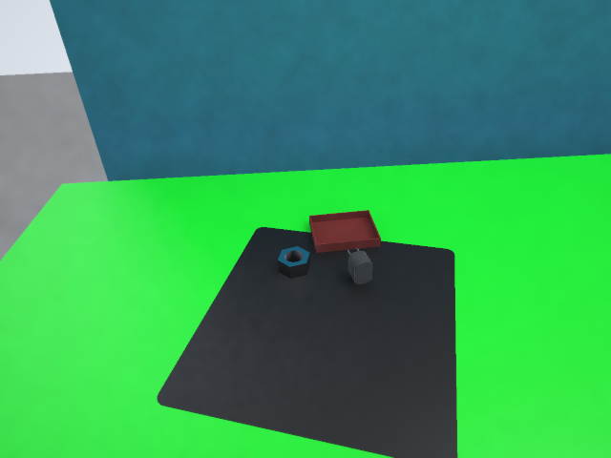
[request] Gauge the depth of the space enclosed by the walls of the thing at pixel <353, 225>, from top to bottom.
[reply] 1.2 centimeters
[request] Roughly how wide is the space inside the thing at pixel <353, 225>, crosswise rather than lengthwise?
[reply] 7.1 centimeters
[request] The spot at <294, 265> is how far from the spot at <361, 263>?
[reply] 8.6 centimeters
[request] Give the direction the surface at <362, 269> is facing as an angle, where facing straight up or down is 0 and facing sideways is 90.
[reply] 89°
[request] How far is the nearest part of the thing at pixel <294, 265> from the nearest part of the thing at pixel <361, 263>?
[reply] 4.9 centimeters
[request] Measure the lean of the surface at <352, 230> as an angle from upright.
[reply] 90°
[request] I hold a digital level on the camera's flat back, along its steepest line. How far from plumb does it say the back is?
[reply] 35°
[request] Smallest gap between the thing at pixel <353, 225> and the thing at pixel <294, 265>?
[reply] 2.4 centimeters
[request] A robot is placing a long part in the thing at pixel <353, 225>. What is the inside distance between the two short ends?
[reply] 8.8 centimeters
